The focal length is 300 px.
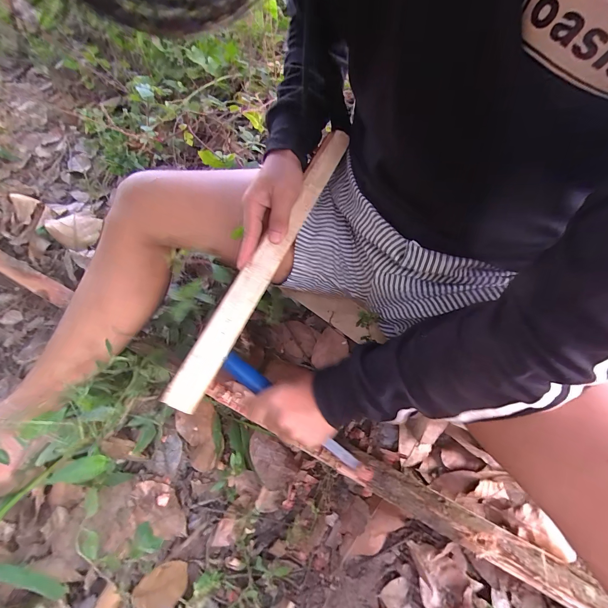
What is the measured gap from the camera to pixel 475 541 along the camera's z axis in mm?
320

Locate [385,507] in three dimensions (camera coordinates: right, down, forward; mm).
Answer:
(101, 253, 368)

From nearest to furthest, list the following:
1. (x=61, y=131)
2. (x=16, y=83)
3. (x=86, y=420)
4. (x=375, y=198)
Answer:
(x=375, y=198)
(x=86, y=420)
(x=61, y=131)
(x=16, y=83)

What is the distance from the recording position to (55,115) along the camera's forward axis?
94.1 cm

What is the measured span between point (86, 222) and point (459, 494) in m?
0.820

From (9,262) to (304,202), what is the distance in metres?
0.628

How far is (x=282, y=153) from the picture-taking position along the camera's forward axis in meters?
0.342

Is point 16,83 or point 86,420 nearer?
point 86,420

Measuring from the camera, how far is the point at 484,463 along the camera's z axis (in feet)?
1.253

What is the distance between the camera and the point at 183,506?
37.5 centimetres

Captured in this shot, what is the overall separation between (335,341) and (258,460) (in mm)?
197

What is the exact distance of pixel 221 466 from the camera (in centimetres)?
40.2

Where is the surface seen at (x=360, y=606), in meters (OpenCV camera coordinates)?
(0.062, 0.328, 0.321)

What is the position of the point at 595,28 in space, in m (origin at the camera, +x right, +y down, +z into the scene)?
(0.131, -0.124, 0.133)

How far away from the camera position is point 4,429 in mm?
367

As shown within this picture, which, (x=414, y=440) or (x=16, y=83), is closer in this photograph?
(x=414, y=440)

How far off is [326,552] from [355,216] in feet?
1.298

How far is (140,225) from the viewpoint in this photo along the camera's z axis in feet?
1.274

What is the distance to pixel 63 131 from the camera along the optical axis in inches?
36.18

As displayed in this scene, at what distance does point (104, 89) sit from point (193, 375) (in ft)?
3.889

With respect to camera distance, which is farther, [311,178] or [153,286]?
[153,286]

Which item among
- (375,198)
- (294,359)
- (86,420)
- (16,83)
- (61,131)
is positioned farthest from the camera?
(16,83)

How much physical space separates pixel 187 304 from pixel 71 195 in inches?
25.35
